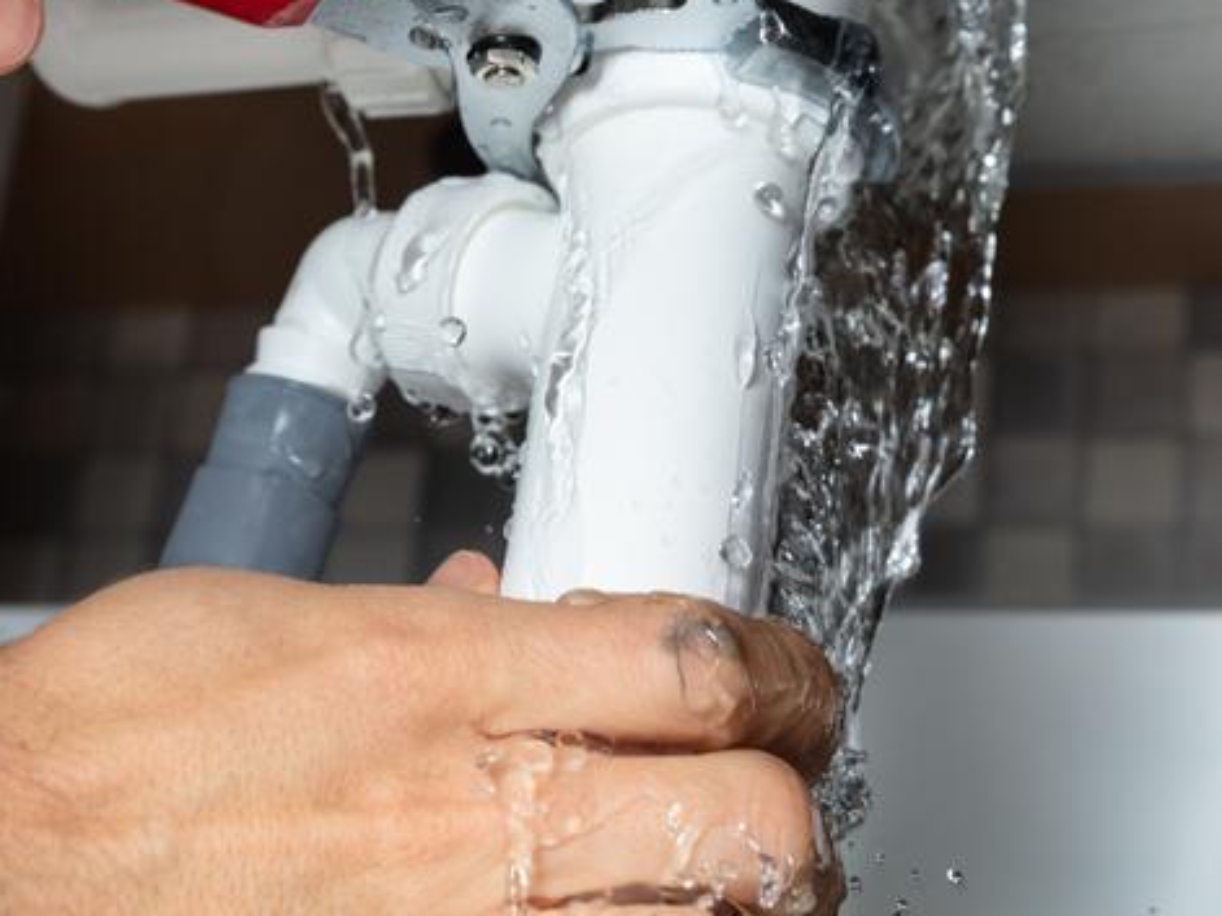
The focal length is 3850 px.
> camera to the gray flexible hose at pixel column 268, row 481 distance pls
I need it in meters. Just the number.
0.679
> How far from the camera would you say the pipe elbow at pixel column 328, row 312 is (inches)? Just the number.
27.0
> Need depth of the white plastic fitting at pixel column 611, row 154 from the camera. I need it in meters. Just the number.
0.633
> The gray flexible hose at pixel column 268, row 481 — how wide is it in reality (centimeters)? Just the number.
2.5
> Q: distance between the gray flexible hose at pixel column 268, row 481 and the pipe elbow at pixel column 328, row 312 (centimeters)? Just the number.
3.2
